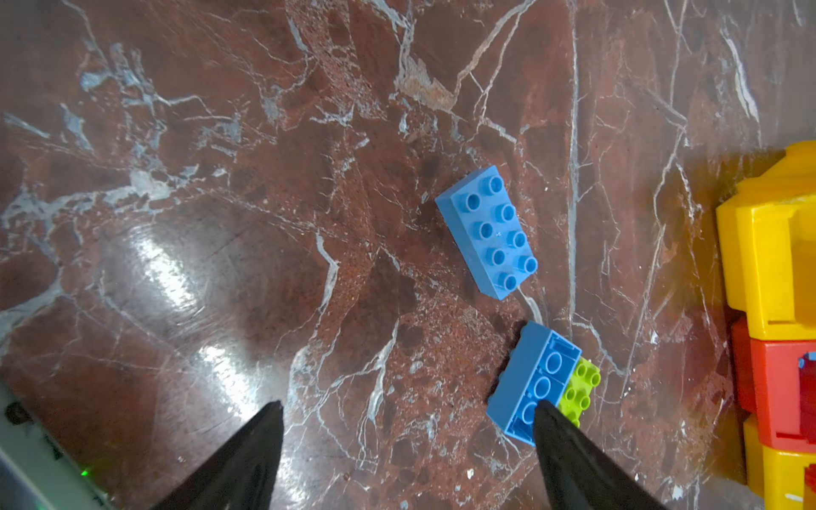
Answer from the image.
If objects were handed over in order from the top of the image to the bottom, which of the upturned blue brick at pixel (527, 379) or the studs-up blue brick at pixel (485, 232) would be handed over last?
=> The upturned blue brick
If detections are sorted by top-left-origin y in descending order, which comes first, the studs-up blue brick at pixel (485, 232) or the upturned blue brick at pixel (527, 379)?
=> The upturned blue brick
